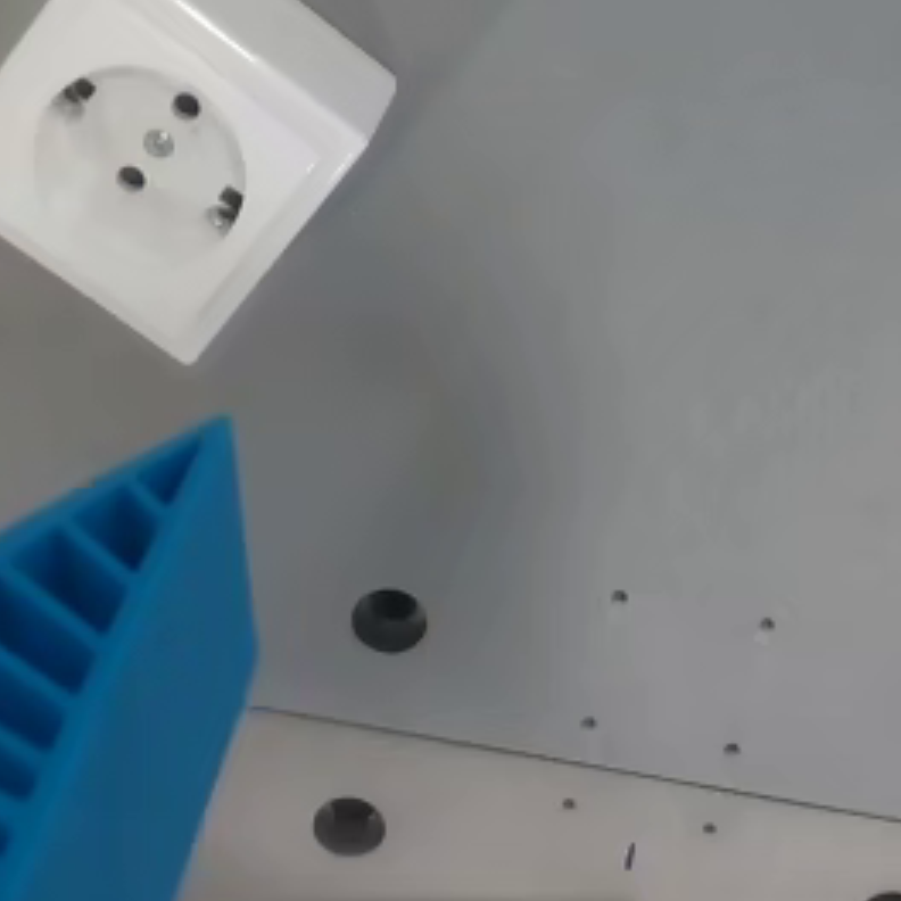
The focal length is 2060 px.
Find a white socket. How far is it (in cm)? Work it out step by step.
Pixel: (175, 110)
Opposite edges: (28, 27), (301, 227)
Apparent size = sqrt((301 - 28)^2 + (227 - 27)^2) = 338 px
Actual size ≈ 6.1 cm
Depth = focal length * actual size / apparent size = 2060 * 6.1 / 338 = 37.2 cm
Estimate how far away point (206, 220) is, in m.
0.408
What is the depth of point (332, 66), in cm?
40.9
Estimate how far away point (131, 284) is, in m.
0.403
